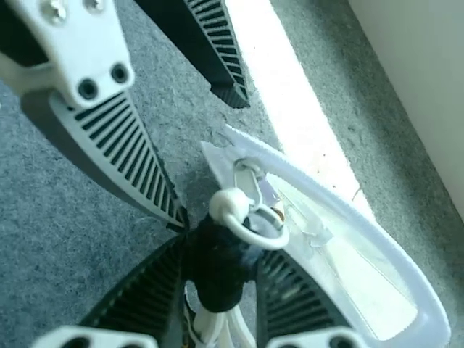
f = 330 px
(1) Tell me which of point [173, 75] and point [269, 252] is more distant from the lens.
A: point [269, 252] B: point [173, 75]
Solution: B: point [173, 75]
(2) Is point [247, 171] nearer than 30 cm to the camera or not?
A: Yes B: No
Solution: A: Yes
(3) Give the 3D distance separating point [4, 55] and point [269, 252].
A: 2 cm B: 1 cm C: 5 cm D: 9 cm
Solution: D: 9 cm
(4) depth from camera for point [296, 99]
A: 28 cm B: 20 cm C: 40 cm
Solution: C: 40 cm
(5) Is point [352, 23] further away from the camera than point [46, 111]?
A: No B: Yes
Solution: B: Yes
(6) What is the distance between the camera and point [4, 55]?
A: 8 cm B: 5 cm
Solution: A: 8 cm
